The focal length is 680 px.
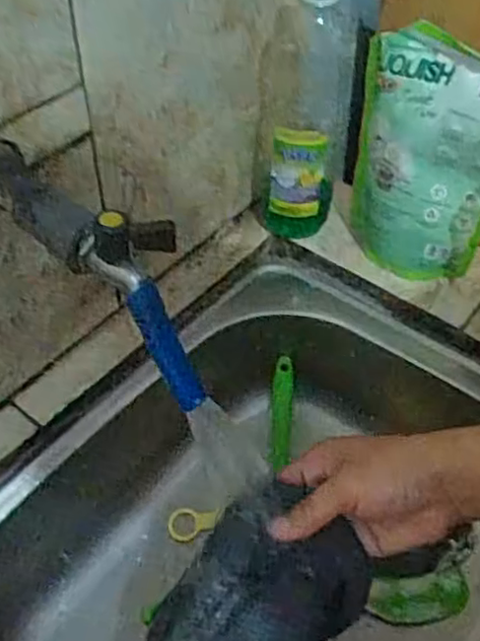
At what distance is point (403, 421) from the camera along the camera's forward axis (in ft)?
2.011

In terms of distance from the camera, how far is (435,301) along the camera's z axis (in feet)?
1.972

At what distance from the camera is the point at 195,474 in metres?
0.629

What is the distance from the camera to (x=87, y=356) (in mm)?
549

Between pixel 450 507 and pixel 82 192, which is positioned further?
pixel 82 192

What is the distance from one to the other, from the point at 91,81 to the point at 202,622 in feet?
1.111

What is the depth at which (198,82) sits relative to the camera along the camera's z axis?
51.1cm

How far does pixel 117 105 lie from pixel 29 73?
0.075 m

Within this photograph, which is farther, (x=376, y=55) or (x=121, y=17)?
(x=376, y=55)

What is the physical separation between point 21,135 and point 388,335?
0.349 metres

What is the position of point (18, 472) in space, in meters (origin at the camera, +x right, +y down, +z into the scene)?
(-0.163, 0.112, 0.500)

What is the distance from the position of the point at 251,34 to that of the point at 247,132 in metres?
0.085

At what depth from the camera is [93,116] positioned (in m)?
0.444

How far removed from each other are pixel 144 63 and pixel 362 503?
31.6 centimetres

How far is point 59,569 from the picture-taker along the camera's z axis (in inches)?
22.40

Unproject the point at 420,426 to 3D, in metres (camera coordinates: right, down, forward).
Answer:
(0.162, 0.095, 0.604)

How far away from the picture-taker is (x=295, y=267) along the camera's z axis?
25.51 inches

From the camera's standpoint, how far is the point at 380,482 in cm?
39.1

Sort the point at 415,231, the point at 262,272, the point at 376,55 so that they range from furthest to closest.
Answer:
the point at 262,272 > the point at 415,231 > the point at 376,55

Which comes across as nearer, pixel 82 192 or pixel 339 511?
pixel 339 511

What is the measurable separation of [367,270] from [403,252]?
38 millimetres

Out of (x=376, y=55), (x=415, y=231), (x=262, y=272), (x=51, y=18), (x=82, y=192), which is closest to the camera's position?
(x=51, y=18)

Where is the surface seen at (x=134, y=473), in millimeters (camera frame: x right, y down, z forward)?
(-95, 138, 611)
